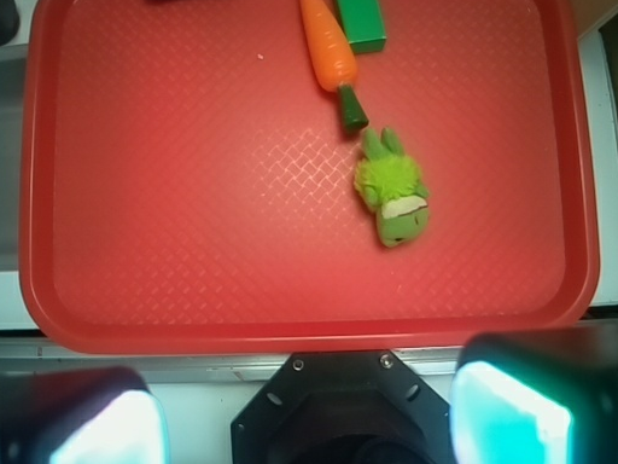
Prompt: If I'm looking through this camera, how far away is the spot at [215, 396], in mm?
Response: ~279 millimetres

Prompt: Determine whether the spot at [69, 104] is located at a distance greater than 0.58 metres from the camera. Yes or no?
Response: no

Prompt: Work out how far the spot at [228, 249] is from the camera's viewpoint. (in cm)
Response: ~28.7 centimetres

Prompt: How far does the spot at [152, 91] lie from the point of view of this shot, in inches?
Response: ~11.7 inches

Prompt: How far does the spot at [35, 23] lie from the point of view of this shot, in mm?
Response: ~291 millimetres

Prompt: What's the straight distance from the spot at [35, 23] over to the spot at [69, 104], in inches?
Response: ~2.8 inches

